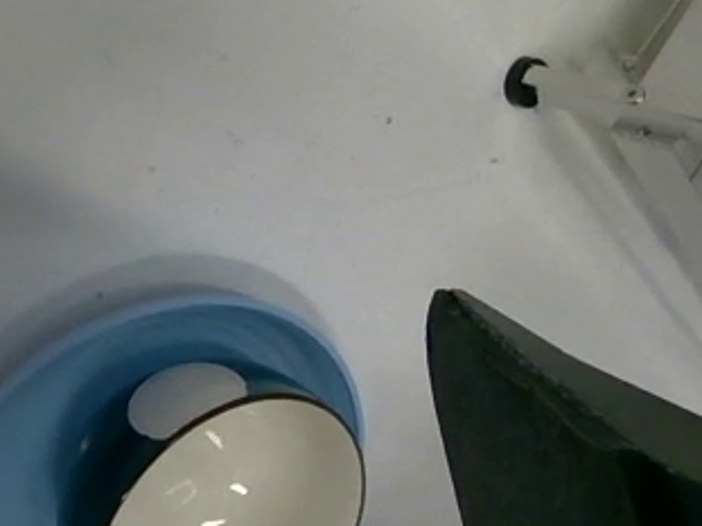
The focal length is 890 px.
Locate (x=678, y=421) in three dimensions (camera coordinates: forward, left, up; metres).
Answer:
(0.097, -0.033, -0.016)

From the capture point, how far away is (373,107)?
37.2 centimetres

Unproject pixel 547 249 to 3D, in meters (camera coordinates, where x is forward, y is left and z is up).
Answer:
(0.480, -0.101, 0.008)

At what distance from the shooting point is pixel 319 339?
0.365 meters

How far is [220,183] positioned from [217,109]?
3.0 cm

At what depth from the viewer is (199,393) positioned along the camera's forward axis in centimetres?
29.8

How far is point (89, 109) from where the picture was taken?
292mm

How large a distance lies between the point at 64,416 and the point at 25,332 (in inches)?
1.43

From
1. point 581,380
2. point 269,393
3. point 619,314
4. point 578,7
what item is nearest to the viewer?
point 581,380

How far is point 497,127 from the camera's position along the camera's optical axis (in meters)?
0.424

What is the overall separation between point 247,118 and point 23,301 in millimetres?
107

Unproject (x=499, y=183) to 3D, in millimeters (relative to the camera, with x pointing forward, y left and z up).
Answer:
(439, -71, 39)

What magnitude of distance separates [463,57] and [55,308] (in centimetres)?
20.7

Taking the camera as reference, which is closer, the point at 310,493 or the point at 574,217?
the point at 310,493

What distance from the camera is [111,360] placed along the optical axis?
324 mm

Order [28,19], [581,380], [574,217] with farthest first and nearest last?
[574,217] > [28,19] > [581,380]

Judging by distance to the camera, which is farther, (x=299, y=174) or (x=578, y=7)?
(x=578, y=7)

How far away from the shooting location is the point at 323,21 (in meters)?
0.340

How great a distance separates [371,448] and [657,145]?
193 mm

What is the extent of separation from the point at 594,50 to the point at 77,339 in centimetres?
29.0

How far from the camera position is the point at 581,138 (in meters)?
0.466

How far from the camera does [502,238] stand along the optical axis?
45.5cm

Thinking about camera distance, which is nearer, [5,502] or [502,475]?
[502,475]
